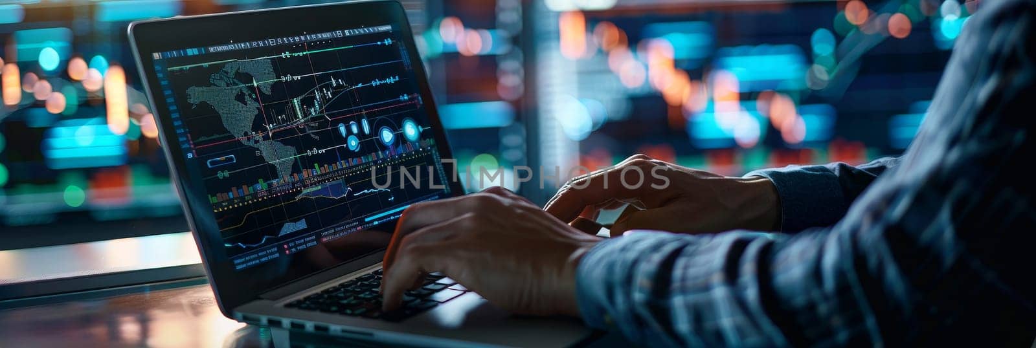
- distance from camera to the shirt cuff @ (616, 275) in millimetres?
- 681 mm
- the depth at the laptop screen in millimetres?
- 858 mm
